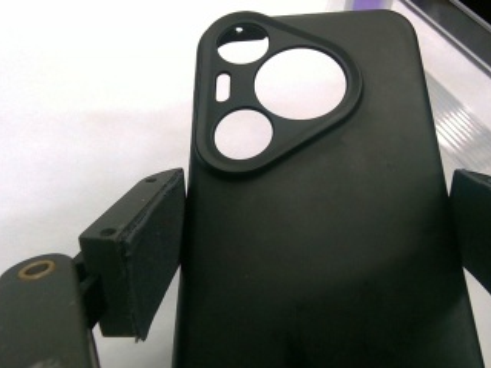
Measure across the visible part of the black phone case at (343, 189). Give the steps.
Physical span ≈ 7.1 cm
Opposite edges: (189, 189), (445, 189)
Span in the image = 445 − 189 = 256 px
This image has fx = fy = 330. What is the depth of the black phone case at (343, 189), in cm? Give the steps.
Depth = focal length × physical span / span in the image = 330 × 7.1 / 256 = 9.2 cm
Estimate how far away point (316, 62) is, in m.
0.322
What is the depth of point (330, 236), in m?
0.087
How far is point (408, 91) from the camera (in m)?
0.100
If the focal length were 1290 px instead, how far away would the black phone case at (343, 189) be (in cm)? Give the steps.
Depth = focal length × physical span / span in the image = 1290 × 7.1 / 256 = 35.8 cm
